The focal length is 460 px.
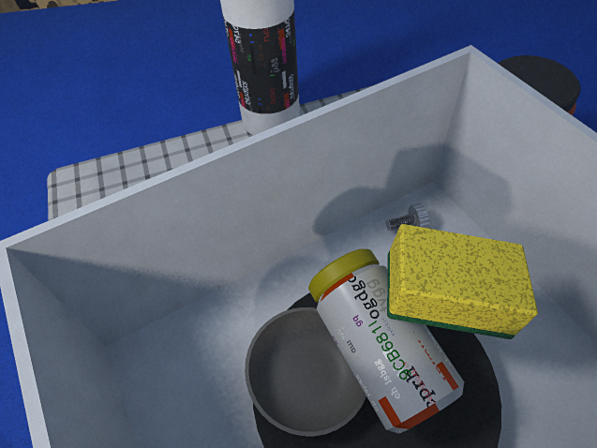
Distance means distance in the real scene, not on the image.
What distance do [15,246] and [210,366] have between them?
19.3cm

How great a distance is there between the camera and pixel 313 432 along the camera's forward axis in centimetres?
34.8

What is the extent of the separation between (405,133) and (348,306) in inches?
7.28

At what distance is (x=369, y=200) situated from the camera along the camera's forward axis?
48.8 centimetres

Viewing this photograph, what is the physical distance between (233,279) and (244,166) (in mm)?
149

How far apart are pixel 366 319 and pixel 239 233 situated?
5.64 inches

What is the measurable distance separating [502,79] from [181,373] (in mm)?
371

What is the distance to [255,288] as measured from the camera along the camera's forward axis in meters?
0.460

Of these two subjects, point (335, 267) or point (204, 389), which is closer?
point (335, 267)

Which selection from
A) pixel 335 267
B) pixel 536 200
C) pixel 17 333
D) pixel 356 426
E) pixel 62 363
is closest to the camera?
pixel 17 333

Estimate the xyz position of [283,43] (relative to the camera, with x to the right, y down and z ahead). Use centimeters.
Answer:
(-1.6, -19.1, 49.2)

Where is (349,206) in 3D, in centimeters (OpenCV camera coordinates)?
(5.2, -1.8, 47.6)

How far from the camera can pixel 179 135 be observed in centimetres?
60.0

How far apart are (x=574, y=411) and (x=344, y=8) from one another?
2.144 ft

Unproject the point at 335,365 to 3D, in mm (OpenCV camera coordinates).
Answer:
(32, 121, 397)

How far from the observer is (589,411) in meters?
0.379

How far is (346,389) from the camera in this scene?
1.257 ft

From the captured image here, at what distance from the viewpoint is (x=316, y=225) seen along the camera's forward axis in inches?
18.48

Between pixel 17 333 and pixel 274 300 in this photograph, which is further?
pixel 274 300

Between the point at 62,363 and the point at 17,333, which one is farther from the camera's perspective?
the point at 62,363

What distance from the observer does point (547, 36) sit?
2.276 feet

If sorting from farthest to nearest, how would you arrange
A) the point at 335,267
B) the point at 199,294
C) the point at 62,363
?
the point at 199,294 > the point at 335,267 > the point at 62,363

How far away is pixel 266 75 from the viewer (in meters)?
0.513
